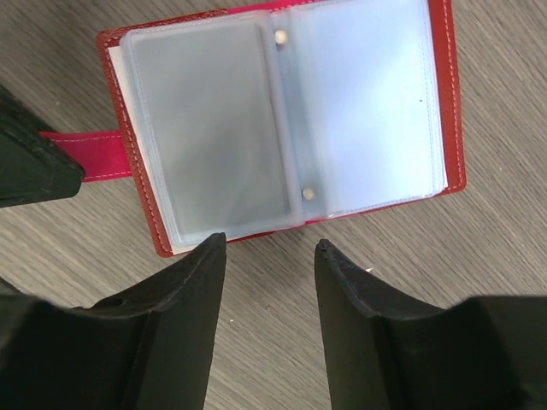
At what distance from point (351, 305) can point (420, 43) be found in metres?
0.11

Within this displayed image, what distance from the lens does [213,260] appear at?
121mm

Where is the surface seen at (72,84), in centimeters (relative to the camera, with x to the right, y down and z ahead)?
(-9.0, -5.3, 14.7)

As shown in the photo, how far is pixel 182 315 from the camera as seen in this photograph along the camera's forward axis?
8.3 centimetres

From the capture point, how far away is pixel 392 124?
0.473 ft

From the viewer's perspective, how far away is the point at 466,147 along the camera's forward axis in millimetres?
171

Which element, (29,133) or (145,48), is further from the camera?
(145,48)

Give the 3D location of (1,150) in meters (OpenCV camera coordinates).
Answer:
(-0.082, -0.016, 0.099)

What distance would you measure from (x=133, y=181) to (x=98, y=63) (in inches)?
2.12

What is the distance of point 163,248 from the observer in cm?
15.8

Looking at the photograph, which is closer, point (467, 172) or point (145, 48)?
point (145, 48)

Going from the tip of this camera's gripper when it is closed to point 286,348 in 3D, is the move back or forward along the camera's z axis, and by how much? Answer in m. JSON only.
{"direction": "forward", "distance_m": 0.034}

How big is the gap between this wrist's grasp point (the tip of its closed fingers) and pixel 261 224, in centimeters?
1.1

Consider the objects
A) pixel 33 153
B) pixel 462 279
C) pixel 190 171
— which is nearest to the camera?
pixel 33 153

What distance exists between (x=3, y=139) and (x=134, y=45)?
0.06 m

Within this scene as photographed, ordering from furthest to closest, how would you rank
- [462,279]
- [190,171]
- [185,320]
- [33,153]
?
1. [462,279]
2. [190,171]
3. [33,153]
4. [185,320]

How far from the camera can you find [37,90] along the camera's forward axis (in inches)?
5.76

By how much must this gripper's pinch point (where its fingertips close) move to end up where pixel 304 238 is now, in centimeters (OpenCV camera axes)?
(1.8, -0.1, 2.3)

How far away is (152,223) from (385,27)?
5.13 inches

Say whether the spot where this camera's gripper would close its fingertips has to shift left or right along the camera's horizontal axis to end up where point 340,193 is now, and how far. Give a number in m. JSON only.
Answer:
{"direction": "right", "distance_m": 0.033}

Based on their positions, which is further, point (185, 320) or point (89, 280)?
point (89, 280)

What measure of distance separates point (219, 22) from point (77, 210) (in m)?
0.11

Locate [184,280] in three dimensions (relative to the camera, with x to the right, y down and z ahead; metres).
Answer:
(-0.025, 0.021, 0.093)

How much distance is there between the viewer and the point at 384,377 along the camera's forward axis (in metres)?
0.06

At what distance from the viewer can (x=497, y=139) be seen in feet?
0.56

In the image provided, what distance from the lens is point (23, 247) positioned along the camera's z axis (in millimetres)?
159

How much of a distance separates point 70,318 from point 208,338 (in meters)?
0.08
